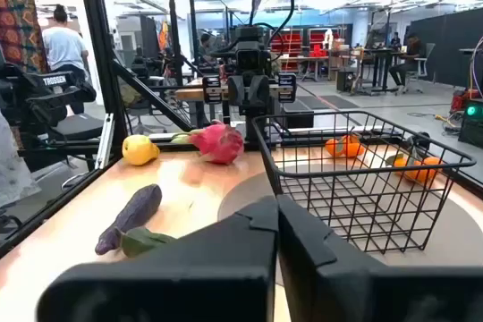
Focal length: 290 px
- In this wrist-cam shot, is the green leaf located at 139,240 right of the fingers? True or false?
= False.
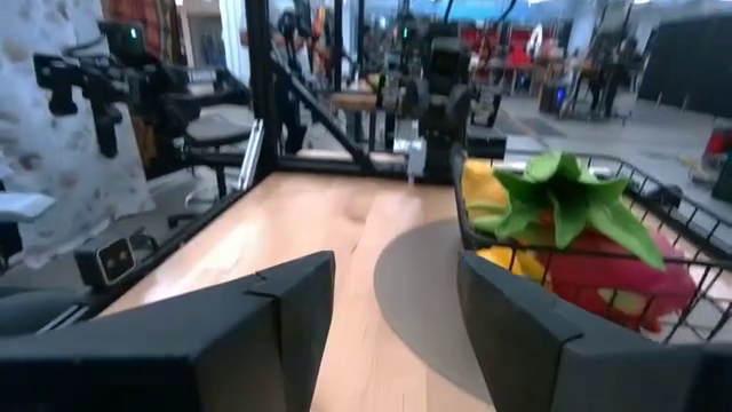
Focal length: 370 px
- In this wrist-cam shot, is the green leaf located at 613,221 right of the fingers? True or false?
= True.
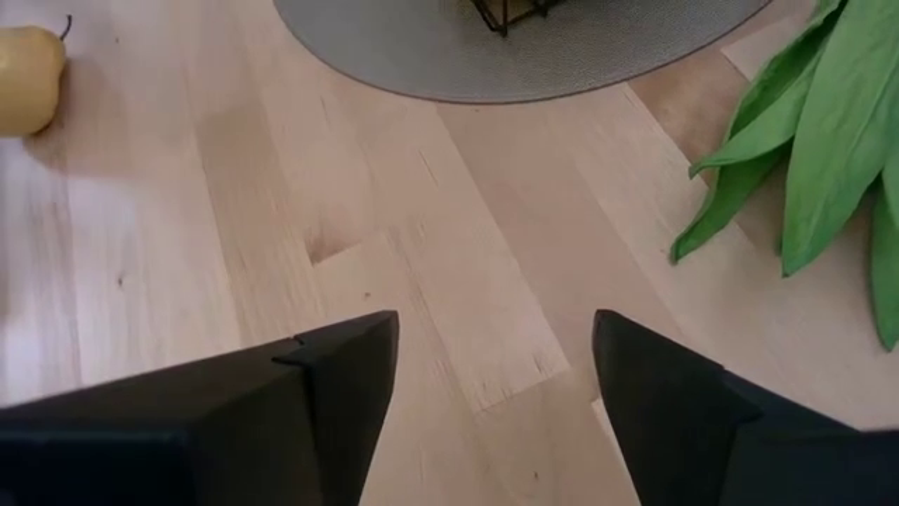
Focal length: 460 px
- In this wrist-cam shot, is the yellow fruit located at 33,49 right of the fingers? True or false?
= False.
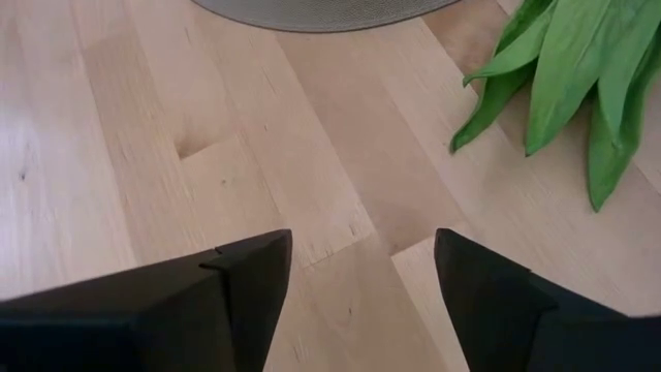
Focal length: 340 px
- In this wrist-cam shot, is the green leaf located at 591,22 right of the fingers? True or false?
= True.
